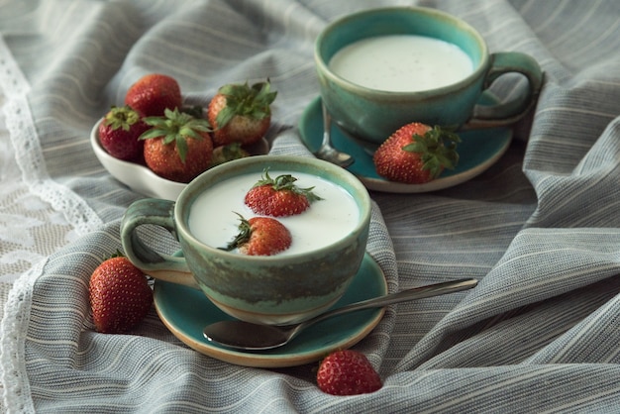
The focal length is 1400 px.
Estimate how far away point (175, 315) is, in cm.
72.5
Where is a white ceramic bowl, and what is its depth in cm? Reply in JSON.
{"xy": [144, 173], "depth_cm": 84.1}
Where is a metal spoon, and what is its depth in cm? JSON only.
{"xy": [286, 333], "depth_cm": 70.6}
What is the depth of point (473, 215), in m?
0.832
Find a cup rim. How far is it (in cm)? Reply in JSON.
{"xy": [265, 158], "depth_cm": 74.8}
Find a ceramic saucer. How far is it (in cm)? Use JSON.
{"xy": [295, 353], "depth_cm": 69.9}
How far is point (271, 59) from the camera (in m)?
0.987
